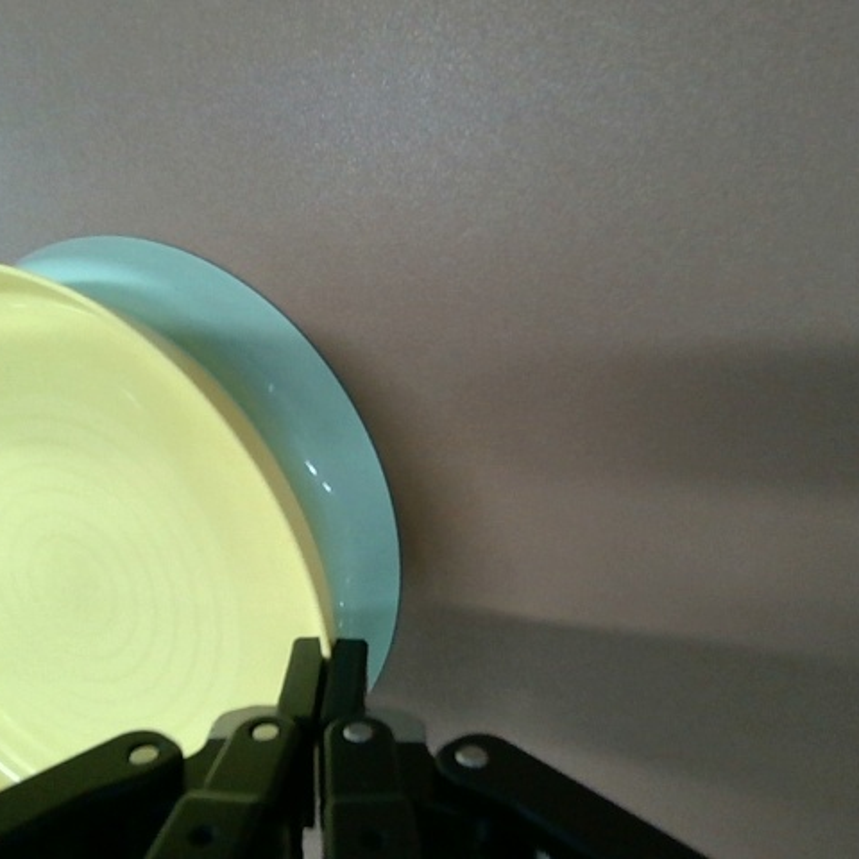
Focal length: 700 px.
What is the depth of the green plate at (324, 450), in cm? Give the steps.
Actual span ≈ 12.6 cm
Edges: (108, 236), (402, 586)
Apparent span = √((402 − 108)² + (586 − 236)²) = 457 px
Distance = focal length × actual span ÷ apparent span = 700 × 12.6 ÷ 457 = 19.3 cm
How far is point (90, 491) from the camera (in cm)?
18.9
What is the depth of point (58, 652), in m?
0.211
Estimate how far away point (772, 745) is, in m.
0.163
